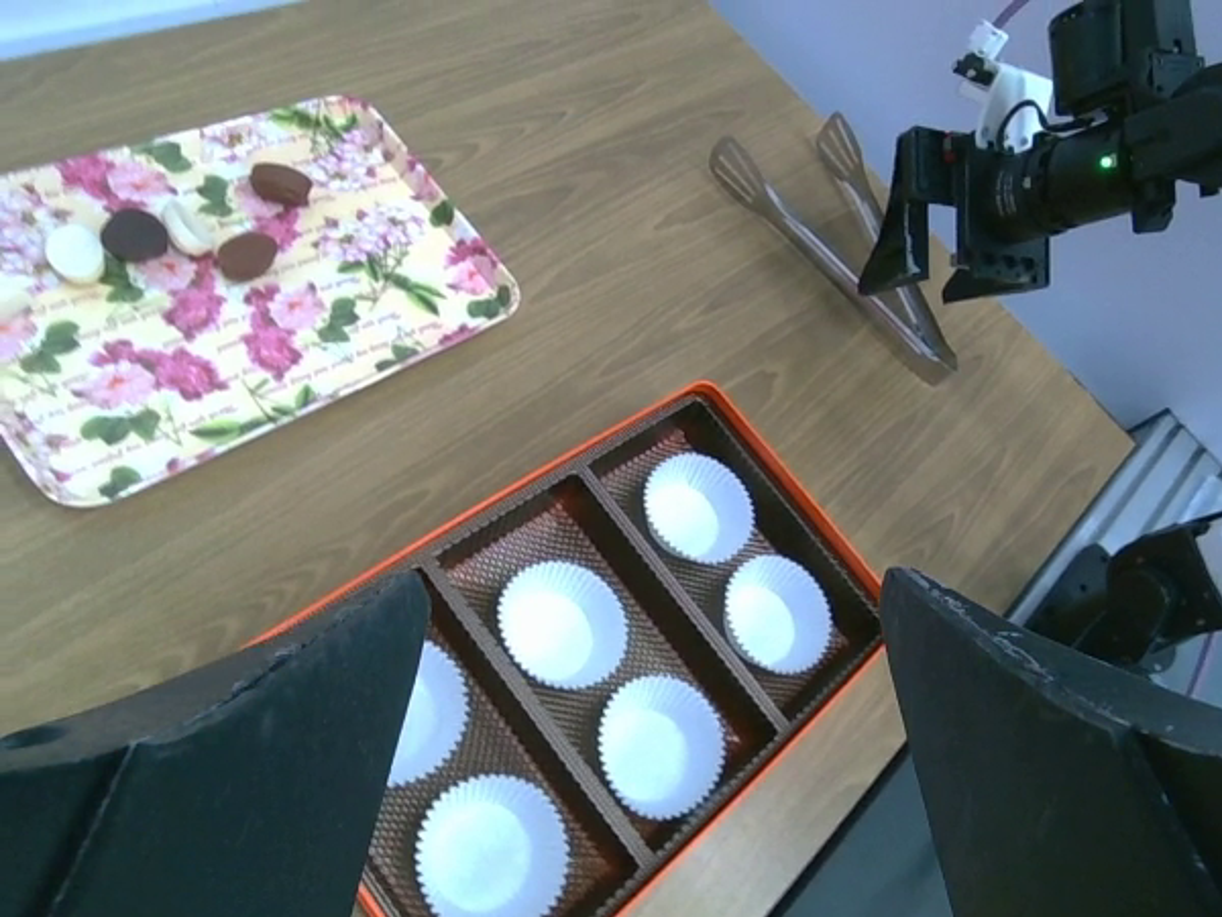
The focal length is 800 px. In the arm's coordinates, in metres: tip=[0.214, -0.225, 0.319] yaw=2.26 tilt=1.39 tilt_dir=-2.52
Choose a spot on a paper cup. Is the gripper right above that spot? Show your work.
Paper cup: pixel (491, 840)
Going straight down, the gripper lands at: (472, 791)
Gap right in the picture ≈ 0.012 m
Gap up in the picture ≈ -0.020 m
Picture right, in the arm's axes = (cos(yaw), sin(yaw)) = (cos(2.26), sin(2.26)) = (-0.636, 0.772)
Picture up, in the arm's axes = (-sin(yaw), cos(yaw)) = (-0.772, -0.636)
Move = gap right × picture right + gap up × picture up = 0.012 × (-0.636, 0.772) + (-0.020) × (-0.772, -0.636) = (0.008, 0.022) m
Target = tip + move = (0.214, -0.225) + (0.008, 0.022) = (0.222, -0.203) m
Length of the move = √(0.008² + 0.022²) = 0.023 m
Lined up (within 0.02 m)? 0.023 ≥ 0.02, so no
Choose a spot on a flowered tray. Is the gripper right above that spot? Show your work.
Flowered tray: pixel (137, 375)
Going straight down, the gripper lands at: (472, 791)
Gap right in the picture ≈ -0.204 m
Gap up in the picture ≈ 0.212 m
Picture right, in the arm's axes = (cos(yaw), sin(yaw)) = (cos(2.26), sin(2.26)) = (-0.636, 0.772)
Picture up, in the arm's axes = (-sin(yaw), cos(yaw)) = (-0.772, -0.636)
Move = gap right × picture right + gap up × picture up = -0.204 × (-0.636, 0.772) + 0.212 × (-0.772, -0.636) = (-0.034, -0.292) m
Target = tip + move = (0.214, -0.225) + (-0.034, -0.292) = (0.180, -0.517) m
Length of the move = √((-0.034)² + (-0.292)²) = 0.294 m
Lined up (within 0.02 m)? 0.294 ≥ 0.02, so no
